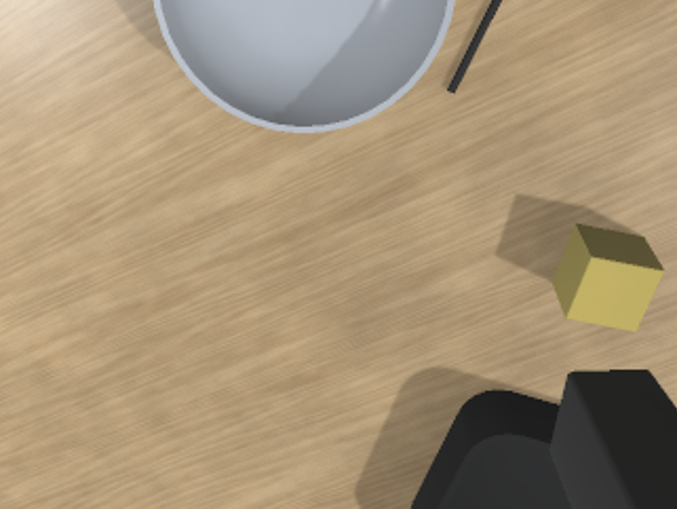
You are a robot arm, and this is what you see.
Operator: Of pixel (545, 488) and the block at pixel (606, 277), which sits deeper in the scene? Reply in plain English.
Robot: Pixel (545, 488).
Operator: Compute the depth of pixel (30, 387) in camera coordinates. [centimetres] Reply in plain English.
Robot: Roughly 49.0 centimetres.
Operator: Please report the distance between the lens and pixel (631, 117). [centimetres] Reply in plain English.
Robot: About 40.3 centimetres from the camera.
Operator: is pixel (1, 191) further away than 28 centimetres from cam
Answer yes or no.
Robot: yes
Operator: Pixel (289, 381) or pixel (555, 161), farther from camera? Reply in plain English.
Robot: Pixel (289, 381) is deeper.
Operator: Where along the depth axis is pixel (100, 216), counting from the camera, in centimetres? Reply in plain English.
Robot: 43.4 centimetres.
